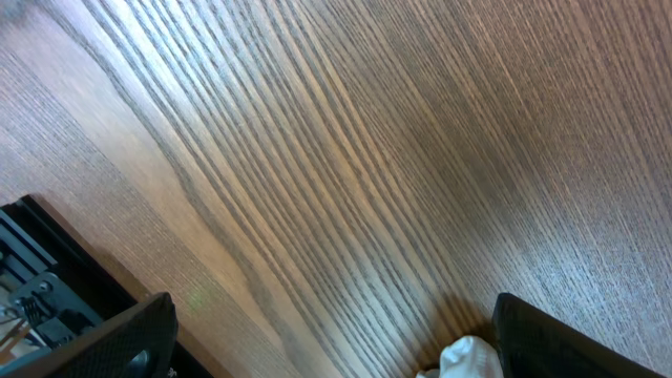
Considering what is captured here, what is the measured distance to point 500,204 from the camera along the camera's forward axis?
0.569ft

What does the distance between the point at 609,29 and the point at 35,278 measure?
1.167 feet

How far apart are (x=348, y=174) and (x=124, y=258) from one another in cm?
18.6

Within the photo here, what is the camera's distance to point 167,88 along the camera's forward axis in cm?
18.1

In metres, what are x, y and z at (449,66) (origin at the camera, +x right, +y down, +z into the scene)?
(0.050, -0.054, 0.150)

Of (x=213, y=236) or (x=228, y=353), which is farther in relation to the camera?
(x=228, y=353)

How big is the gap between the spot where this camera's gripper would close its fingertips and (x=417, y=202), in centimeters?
10.1

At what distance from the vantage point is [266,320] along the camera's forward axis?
0.815ft

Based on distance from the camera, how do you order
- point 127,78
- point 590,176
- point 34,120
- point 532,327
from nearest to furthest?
1. point 532,327
2. point 590,176
3. point 127,78
4. point 34,120

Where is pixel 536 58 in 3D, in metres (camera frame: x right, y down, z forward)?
(0.083, -0.055, 0.142)

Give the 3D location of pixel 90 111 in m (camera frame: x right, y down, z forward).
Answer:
(-0.144, -0.046, 0.197)

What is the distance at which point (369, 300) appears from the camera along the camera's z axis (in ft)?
0.72

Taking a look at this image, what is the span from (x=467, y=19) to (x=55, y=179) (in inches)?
10.48

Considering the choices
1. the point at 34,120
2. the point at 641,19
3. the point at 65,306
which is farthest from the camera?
the point at 65,306

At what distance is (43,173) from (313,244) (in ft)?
0.62

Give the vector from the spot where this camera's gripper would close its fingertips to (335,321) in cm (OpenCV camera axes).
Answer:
(0.0, 5.7, 14.0)

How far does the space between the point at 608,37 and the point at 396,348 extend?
0.685 ft

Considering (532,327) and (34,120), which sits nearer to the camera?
(532,327)

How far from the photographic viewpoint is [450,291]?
204 millimetres

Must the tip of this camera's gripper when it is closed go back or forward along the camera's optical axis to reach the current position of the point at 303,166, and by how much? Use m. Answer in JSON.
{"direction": "forward", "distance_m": 0.091}

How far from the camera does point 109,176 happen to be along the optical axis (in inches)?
8.53

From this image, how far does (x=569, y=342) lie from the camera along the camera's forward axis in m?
0.07

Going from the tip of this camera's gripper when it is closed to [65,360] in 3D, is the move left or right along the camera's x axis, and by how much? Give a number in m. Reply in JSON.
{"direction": "left", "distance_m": 0.047}

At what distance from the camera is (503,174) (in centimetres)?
16.6

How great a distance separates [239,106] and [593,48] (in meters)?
0.16

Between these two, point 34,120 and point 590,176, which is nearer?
point 590,176

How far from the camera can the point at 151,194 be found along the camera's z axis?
0.22 metres
